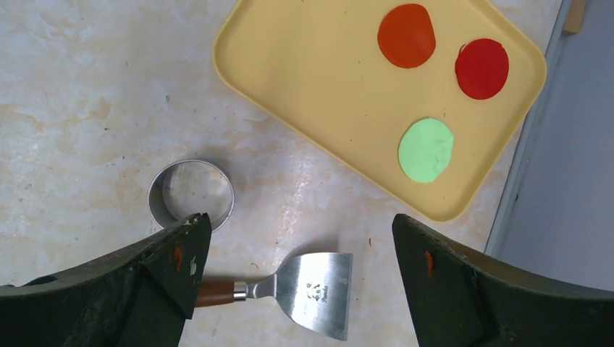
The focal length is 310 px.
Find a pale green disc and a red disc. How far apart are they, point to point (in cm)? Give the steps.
Pale green disc: pixel (426, 150), depth: about 33.8 cm
Red disc: pixel (482, 69), depth: about 33.8 cm
Difference across the image: about 10.8 cm
Depth difference = 33.8 - 33.8 = 0.0 cm
Distance = sqrt(difference across the image^2 + depth difference^2) = sqrt(10.8^2 + 0.0^2) = 10.8 cm
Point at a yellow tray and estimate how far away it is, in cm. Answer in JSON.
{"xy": [326, 95], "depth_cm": 31.2}
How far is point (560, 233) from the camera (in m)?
0.345
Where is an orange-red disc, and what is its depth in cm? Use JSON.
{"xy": [405, 35], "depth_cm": 31.7}
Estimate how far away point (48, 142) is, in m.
0.270
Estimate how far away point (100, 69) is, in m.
0.271
